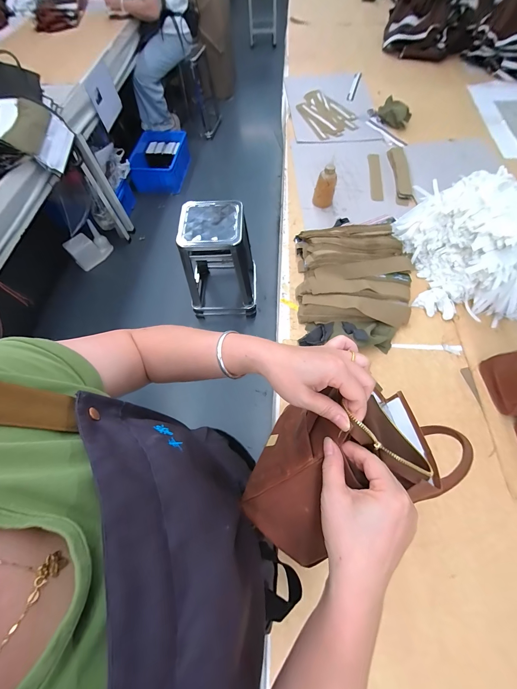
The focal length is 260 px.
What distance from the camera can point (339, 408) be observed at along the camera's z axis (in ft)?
0.878

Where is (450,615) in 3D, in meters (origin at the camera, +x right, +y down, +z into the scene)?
(0.316, 0.445, 0.432)

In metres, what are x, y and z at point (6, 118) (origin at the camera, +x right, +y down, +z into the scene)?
(-1.001, -0.899, 1.044)

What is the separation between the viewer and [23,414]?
18.9 cm

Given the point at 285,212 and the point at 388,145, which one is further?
the point at 388,145

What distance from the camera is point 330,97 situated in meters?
1.122

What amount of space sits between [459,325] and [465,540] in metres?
0.464

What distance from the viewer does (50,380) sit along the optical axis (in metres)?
0.218

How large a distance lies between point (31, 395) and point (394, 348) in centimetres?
67.9

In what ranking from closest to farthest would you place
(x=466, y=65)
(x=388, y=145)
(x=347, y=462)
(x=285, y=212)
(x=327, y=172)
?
1. (x=347, y=462)
2. (x=327, y=172)
3. (x=285, y=212)
4. (x=388, y=145)
5. (x=466, y=65)

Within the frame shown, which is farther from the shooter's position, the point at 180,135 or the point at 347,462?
the point at 180,135

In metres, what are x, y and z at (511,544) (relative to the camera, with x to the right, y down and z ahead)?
(0.447, 0.355, 0.465)

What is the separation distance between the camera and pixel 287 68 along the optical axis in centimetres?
130.0

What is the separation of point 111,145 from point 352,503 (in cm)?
219.6

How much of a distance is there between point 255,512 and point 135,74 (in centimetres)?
265.6

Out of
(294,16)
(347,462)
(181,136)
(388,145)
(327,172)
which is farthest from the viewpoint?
(181,136)

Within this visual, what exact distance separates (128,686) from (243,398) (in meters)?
1.252

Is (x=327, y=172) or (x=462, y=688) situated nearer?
(x=462, y=688)

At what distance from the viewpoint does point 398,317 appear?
66.9 cm

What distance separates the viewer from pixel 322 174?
0.787 meters

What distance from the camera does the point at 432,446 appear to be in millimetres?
550

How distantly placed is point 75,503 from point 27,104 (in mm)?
1579

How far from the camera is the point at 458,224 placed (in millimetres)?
612
